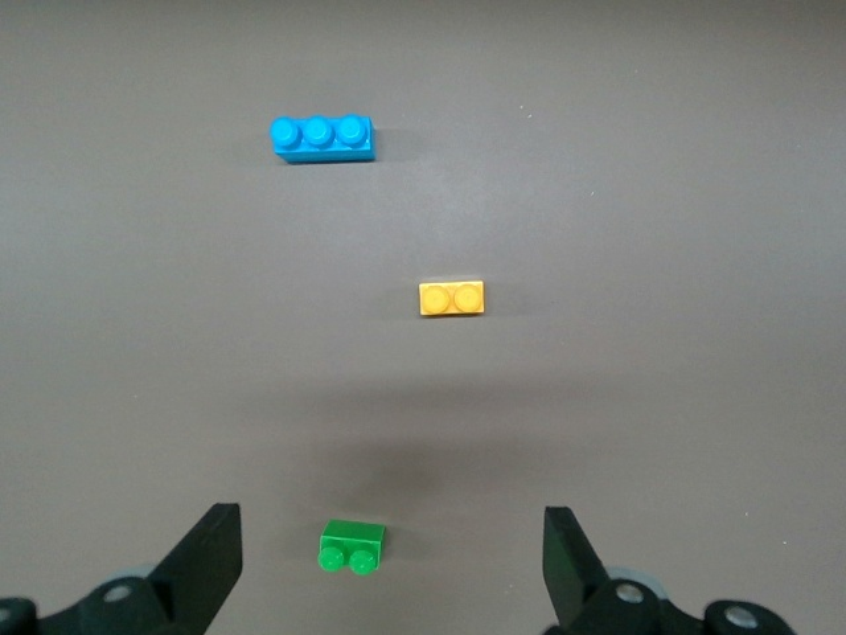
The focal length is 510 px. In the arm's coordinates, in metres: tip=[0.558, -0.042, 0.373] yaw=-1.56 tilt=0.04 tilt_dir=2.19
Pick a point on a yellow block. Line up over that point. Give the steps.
Yellow block: at (451, 298)
Spot straight below the gripper: (430, 341)
Error right in the image ~ 0.023 m
Error up in the image ~ 0.047 m
Image right, in the arm's axes = (cos(yaw), sin(yaw)) = (cos(-1.56), sin(-1.56)) = (0.011, -1.000)
Image up, in the arm's axes = (-sin(yaw), cos(yaw)) = (1.000, 0.011)
Move = error right * image right + error up * image up = 0.023 * (0.011, -1.000) + 0.047 * (1.000, 0.011) = (0.047, -0.022) m
New position = tip + move = (0.558, -0.042) + (0.047, -0.022) = (0.605, -0.064) m
Length of the move = sqrt(0.047**2 + (-0.022)**2) = 0.052 m
Lined up to begin with (within 0.02 m)? 0.052 >= 0.02, so no
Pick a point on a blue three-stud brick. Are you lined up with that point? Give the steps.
Blue three-stud brick: at (323, 136)
Spot straight below the gripper: (430, 341)
Error right in the image ~ -0.095 m
Error up in the image ~ 0.202 m
Image right, in the arm's axes = (cos(yaw), sin(yaw)) = (cos(-1.56), sin(-1.56)) = (0.011, -1.000)
Image up, in the arm's axes = (-sin(yaw), cos(yaw)) = (1.000, 0.011)
Move = error right * image right + error up * image up = -0.095 * (0.011, -1.000) + 0.202 * (1.000, 0.011) = (0.201, 0.097) m
New position = tip + move = (0.558, -0.042) + (0.201, 0.097) = (0.759, 0.055) m
Length of the move = sqrt(0.201**2 + 0.097**2) = 0.223 m
Lined up (within 0.02 m)? 0.223 >= 0.02, so no
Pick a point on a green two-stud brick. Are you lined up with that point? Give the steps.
Green two-stud brick: at (353, 545)
Spot straight below the gripper: (430, 341)
Error right in the image ~ -0.082 m
Error up in the image ~ -0.205 m
Image right, in the arm's axes = (cos(yaw), sin(yaw)) = (cos(-1.56), sin(-1.56)) = (0.011, -1.000)
Image up, in the arm's axes = (-sin(yaw), cos(yaw)) = (1.000, 0.011)
Move = error right * image right + error up * image up = -0.082 * (0.011, -1.000) + (-0.205) * (1.000, 0.011) = (-0.206, 0.080) m
New position = tip + move = (0.558, -0.042) + (-0.206, 0.080) = (0.352, 0.038) m
Length of the move = sqrt((-0.206)**2 + 0.080**2) = 0.221 m
Lined up (within 0.02 m)? 0.221 >= 0.02, so no
